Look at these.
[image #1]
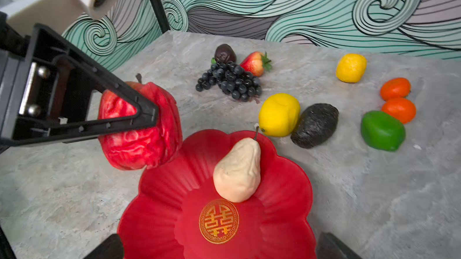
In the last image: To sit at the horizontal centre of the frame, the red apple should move right.
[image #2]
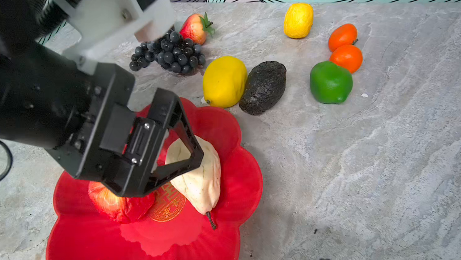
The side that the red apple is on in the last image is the left.
